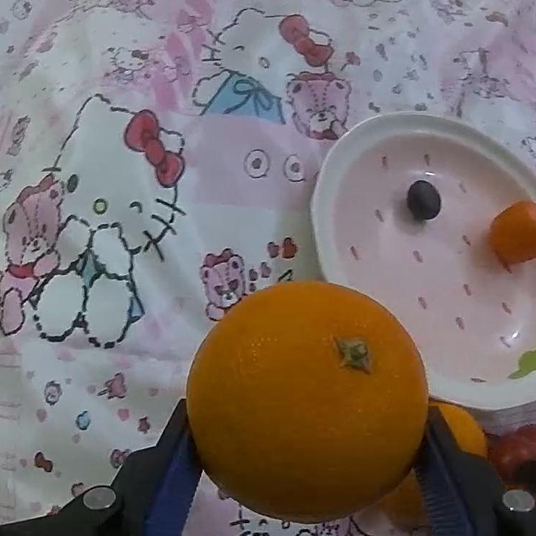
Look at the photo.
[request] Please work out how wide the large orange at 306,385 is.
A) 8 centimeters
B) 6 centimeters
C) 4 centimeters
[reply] B
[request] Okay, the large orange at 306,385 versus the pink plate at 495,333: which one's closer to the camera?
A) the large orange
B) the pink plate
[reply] A
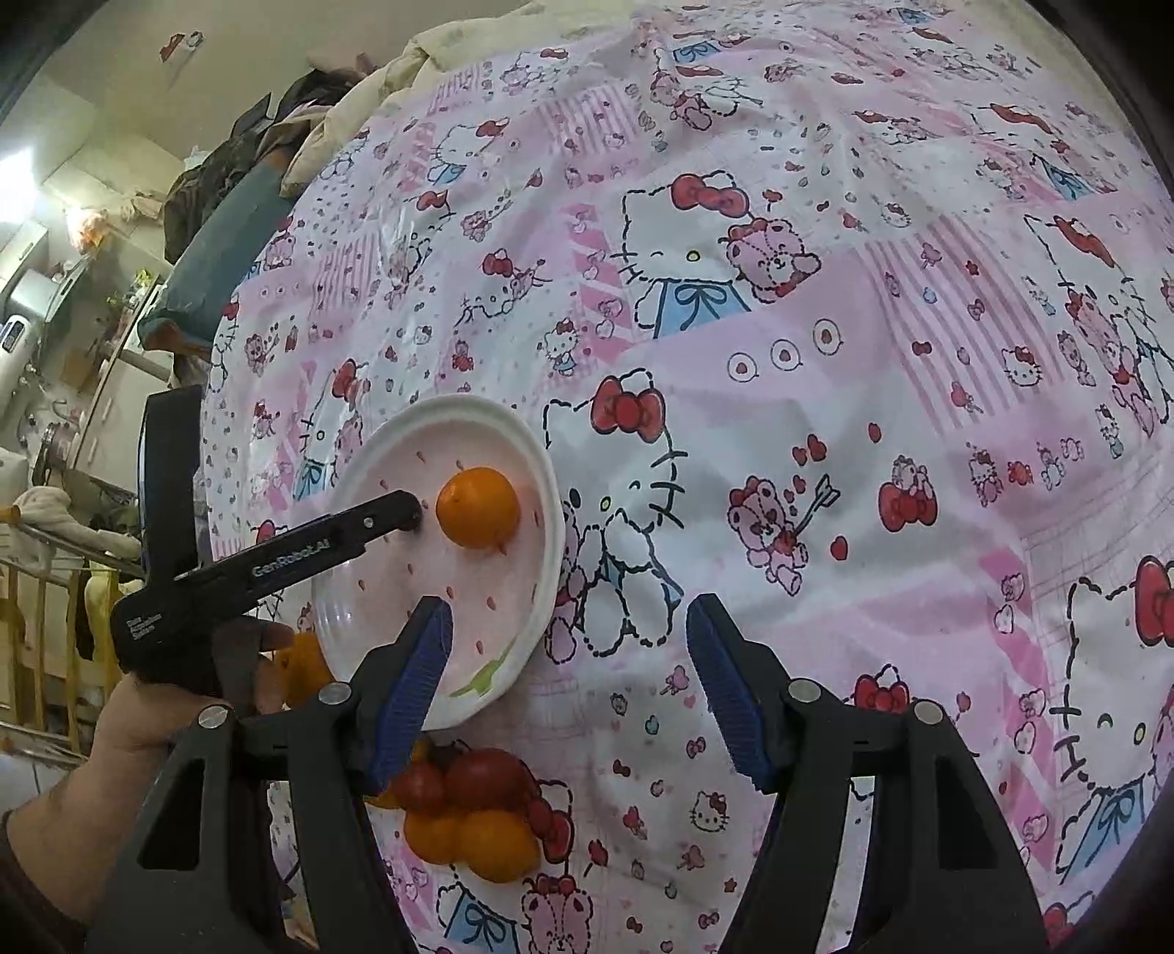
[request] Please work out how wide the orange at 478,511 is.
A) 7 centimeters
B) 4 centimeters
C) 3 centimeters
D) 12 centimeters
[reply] B
